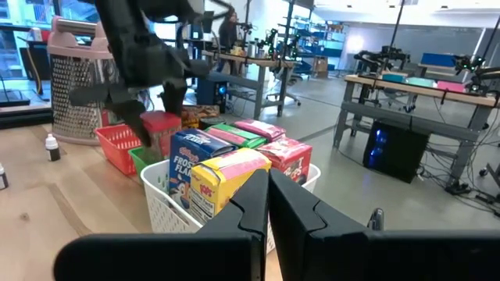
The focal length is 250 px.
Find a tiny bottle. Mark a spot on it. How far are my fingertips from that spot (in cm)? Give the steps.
Where the fingertips would meet: at (273, 183), depth ≈ 10.9 cm
Tiny bottle: at (51, 141), depth ≈ 44.1 cm
Ahead = object depth − fingertip depth = 44.1 − 10.9 = 33.2 cm
Right of the fingertips ≈ -35.8 cm
Down from the fingertips ≈ -1.7 cm
Straight-line distance = √(ahead² + right² + down²) = √(33.2² + (-35.8)² + (-1.7)²) = 48.9 cm
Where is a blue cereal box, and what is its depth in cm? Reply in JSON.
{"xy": [197, 147], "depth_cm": 26.9}
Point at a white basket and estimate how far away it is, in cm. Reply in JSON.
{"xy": [167, 222], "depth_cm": 26.4}
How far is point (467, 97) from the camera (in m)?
1.274
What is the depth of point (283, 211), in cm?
7.9
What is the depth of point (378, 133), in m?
2.025
